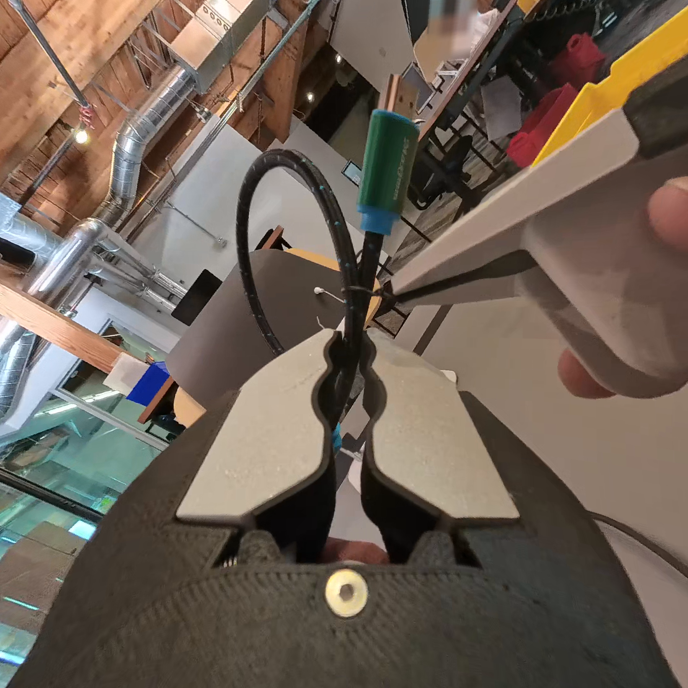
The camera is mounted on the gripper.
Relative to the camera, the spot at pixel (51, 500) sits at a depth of 1.503 metres.
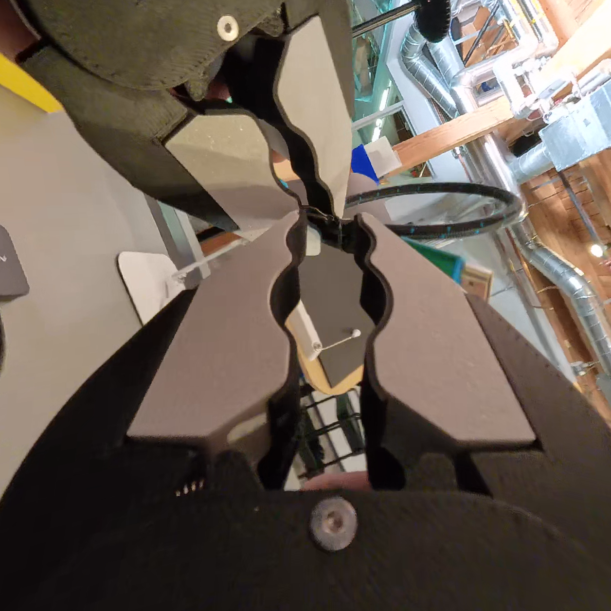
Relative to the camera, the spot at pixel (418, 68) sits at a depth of 3.529 metres.
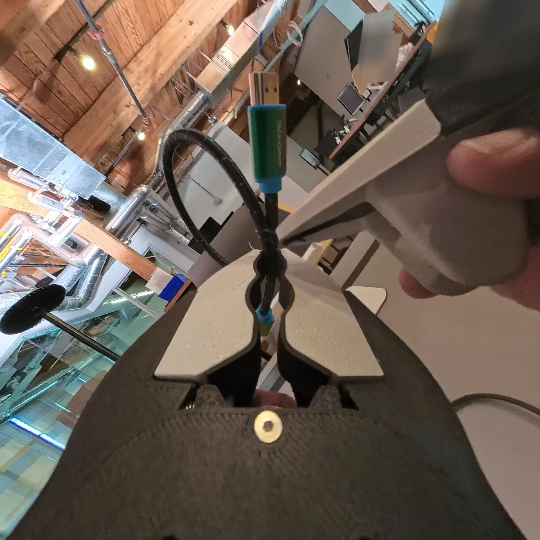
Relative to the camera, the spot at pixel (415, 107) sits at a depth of 0.070 metres.
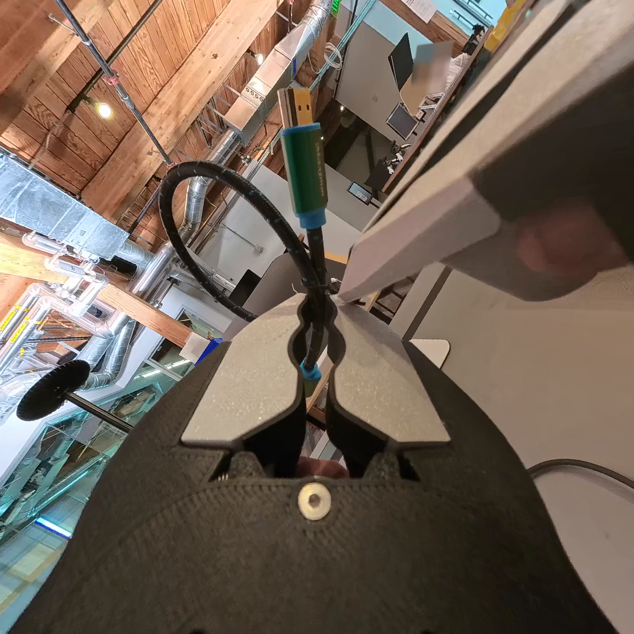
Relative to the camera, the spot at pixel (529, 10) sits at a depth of 2.101 metres.
